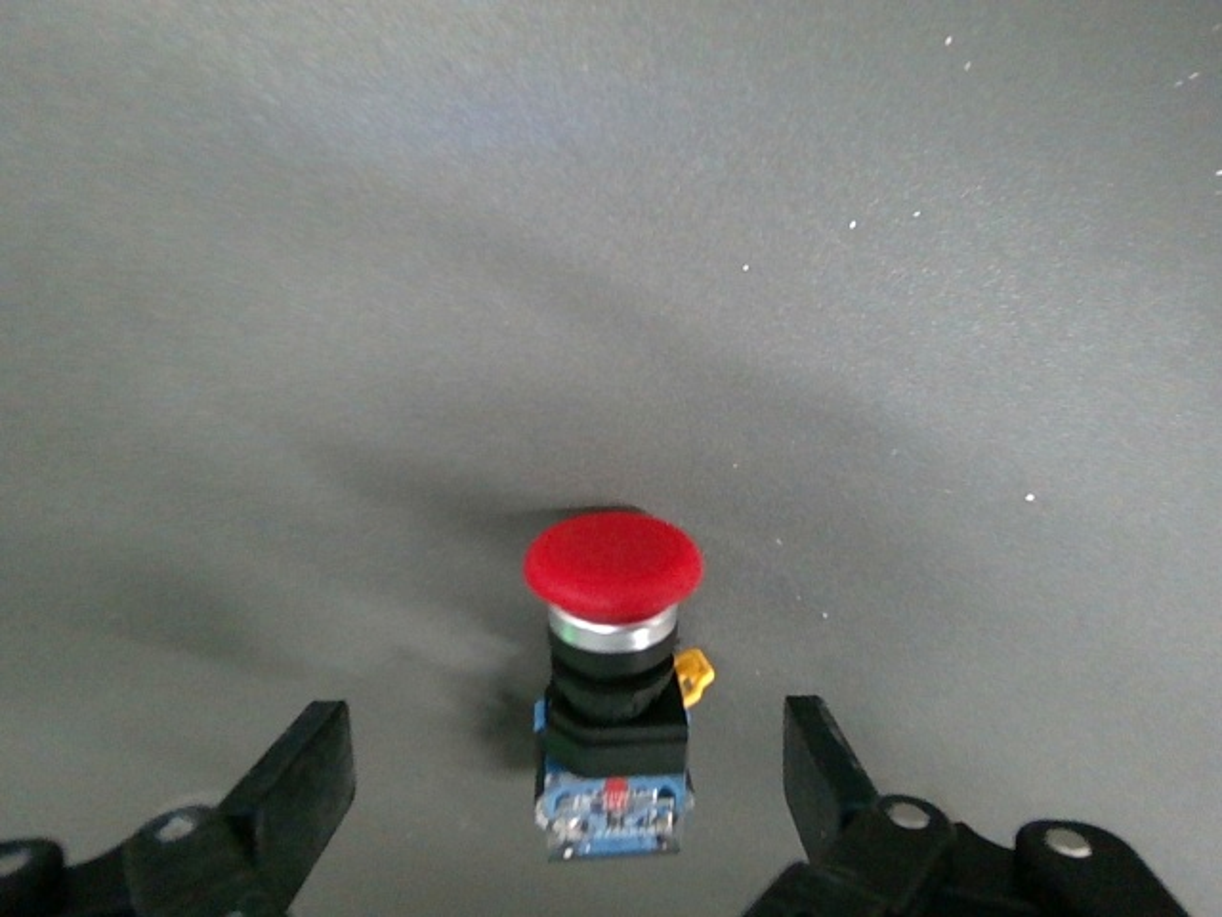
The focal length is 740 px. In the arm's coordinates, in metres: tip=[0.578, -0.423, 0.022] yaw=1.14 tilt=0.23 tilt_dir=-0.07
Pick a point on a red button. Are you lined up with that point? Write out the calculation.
Red button: at (611, 640)
Spot straight below the gripper: (570, 746)
Error right in the picture ≈ 0.009 m
Error up in the picture ≈ 0.030 m
Picture right, in the arm's axes = (cos(yaw), sin(yaw)) = (cos(1.14), sin(1.14)) = (0.418, 0.909)
Picture up, in the arm's axes = (-sin(yaw), cos(yaw)) = (-0.909, 0.418)
Move = error right × picture right + error up × picture up = 0.009 × (0.418, 0.909) + 0.030 × (-0.909, 0.418) = (-0.024, 0.021) m
New position = tip + move = (0.578, -0.423) + (-0.024, 0.021) = (0.554, -0.402) m
Length of the move = √((-0.024)² + 0.021²) = 0.032 m
Lined up (within 0.02 m)? 0.032 ≥ 0.02, so no
